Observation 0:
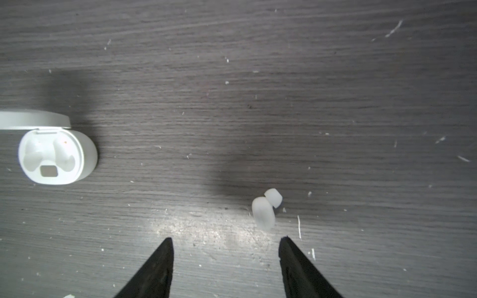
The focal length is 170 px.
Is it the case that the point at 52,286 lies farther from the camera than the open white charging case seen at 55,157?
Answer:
Yep.
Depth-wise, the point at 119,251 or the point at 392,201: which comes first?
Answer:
The point at 392,201.
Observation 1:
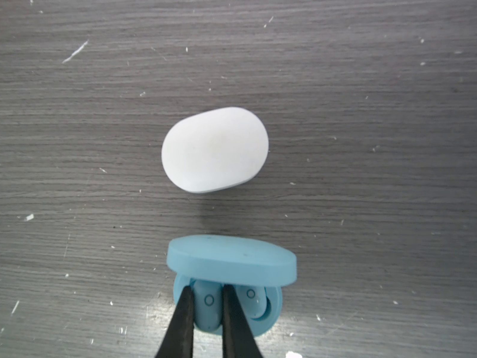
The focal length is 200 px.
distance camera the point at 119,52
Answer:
About 134 millimetres.
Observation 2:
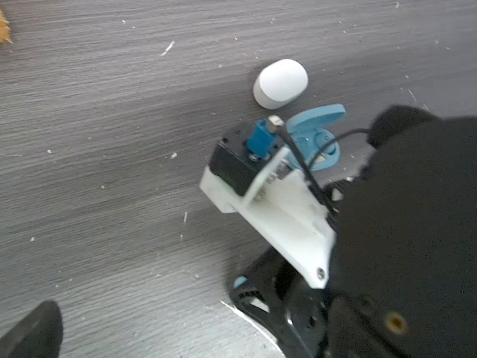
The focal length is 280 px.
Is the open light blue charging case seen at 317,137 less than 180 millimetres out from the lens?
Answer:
Nope.
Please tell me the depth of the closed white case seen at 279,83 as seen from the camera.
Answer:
About 297 millimetres.
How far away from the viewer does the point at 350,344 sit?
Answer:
About 92 millimetres.
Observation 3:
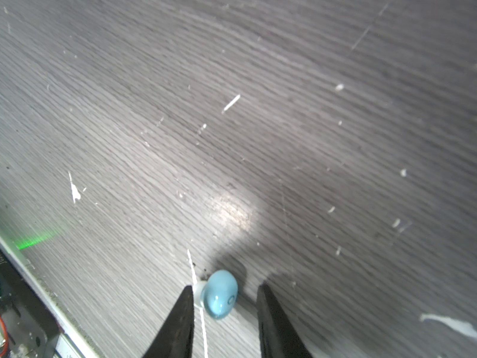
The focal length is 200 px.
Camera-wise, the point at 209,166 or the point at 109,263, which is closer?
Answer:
The point at 209,166.
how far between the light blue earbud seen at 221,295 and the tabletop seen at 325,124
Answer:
About 82 millimetres.
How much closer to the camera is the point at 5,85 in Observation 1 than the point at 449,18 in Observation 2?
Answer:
331 millimetres.
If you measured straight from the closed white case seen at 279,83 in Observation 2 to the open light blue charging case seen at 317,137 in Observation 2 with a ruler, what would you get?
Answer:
About 66 millimetres.
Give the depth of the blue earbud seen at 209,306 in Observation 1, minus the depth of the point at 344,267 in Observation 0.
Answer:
-39 millimetres.
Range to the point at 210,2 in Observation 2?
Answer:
About 326 millimetres.
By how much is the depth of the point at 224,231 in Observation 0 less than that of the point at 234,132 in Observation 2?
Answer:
41 millimetres.
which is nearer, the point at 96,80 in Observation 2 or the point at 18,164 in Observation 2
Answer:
The point at 18,164 in Observation 2.
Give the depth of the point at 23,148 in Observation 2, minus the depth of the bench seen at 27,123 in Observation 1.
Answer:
98 millimetres.
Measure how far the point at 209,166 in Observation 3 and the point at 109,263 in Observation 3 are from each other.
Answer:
About 102 millimetres.
